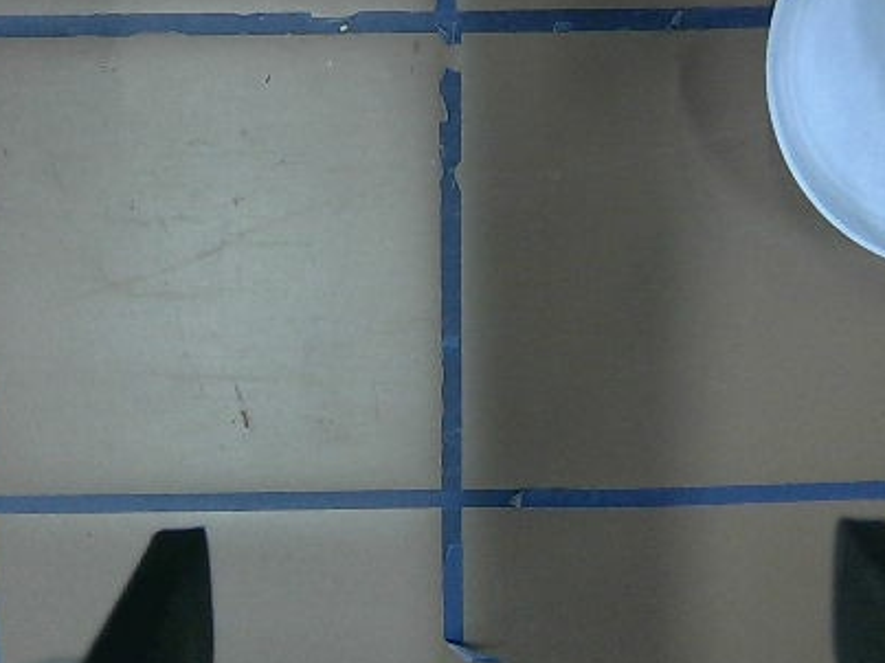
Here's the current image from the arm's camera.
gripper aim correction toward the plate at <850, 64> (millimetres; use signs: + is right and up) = 178, 77
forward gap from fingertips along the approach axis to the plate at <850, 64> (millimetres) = 324
